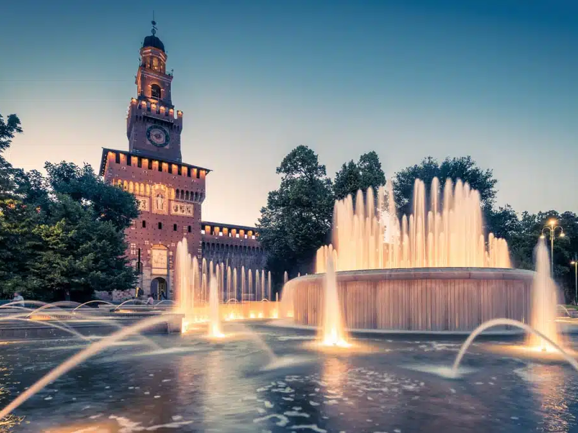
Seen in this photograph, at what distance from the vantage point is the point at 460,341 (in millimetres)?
10465

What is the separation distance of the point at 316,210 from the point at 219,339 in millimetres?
23546

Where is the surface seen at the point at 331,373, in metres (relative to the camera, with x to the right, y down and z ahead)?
(0.71, 2.61, 6.58)

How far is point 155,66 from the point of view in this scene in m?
61.6

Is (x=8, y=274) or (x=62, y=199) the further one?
(x=62, y=199)

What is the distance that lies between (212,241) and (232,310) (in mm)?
36336

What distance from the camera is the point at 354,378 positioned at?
6172mm

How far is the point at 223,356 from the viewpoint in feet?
27.7

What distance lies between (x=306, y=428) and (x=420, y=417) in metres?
1.26

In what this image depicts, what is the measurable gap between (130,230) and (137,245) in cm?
209

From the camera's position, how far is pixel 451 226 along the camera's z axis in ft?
59.4

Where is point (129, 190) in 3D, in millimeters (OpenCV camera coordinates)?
(-19979, -3214, 50096)

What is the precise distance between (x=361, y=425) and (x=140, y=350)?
6.76m

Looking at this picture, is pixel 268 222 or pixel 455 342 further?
pixel 268 222

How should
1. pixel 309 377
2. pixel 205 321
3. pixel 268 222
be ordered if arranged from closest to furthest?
pixel 309 377
pixel 205 321
pixel 268 222

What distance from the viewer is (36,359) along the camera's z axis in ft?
26.4

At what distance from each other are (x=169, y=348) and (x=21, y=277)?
22.1m

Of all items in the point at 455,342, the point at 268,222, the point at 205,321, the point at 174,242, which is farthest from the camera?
the point at 174,242

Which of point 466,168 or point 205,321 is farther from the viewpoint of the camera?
point 466,168

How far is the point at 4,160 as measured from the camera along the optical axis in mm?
30119

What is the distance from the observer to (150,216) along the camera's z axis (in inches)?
2046

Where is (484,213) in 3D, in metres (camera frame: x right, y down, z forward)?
(20.46, -0.33, 41.04)

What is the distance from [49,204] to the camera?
105 ft
